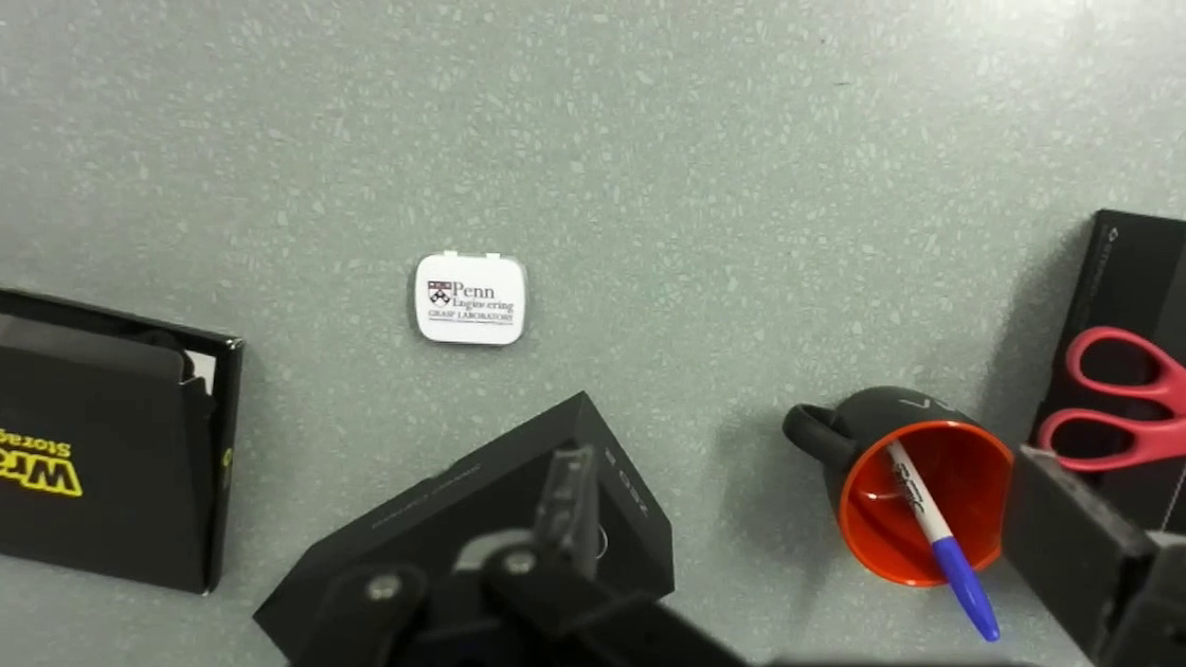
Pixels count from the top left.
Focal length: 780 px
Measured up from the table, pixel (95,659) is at 0.0 inches.
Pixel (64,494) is 1.5 inches above the table.
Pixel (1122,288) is 1.7 inches above the table.
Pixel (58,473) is 1.7 inches above the table.
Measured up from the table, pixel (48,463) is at 1.8 inches.
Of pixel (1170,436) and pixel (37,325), pixel (37,325) is lower.
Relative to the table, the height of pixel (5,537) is 1.1 inches.
